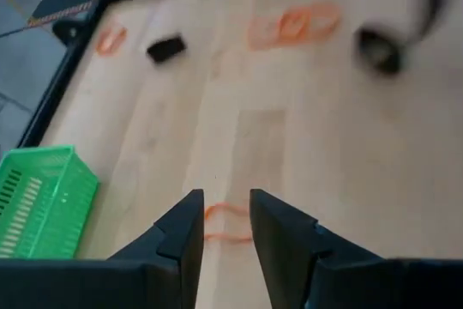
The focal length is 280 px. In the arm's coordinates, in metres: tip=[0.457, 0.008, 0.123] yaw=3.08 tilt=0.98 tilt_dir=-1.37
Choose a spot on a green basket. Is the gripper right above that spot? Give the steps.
Green basket: at (27, 222)
Spot straight below the gripper: (278, 269)
Offset right in the image ≈ -0.283 m
Offset up in the image ≈ 0.071 m
Image right, in the arm's axes = (cos(yaw), sin(yaw)) = (cos(3.08), sin(3.08)) = (-0.998, 0.062)
Image up, in the arm's axes = (-sin(yaw), cos(yaw)) = (-0.062, -0.998)
Move = offset right * image right + offset up * image up = -0.283 * (-0.998, 0.062) + 0.071 * (-0.062, -0.998) = (0.278, -0.088) m
Target = tip + move = (0.457, 0.008) + (0.278, -0.088) = (0.735, -0.080) m
Length of the move = sqrt(0.278^2 + (-0.088)^2) = 0.292 m
Lined up (within 0.02 m)? 0.292 >= 0.02, so no
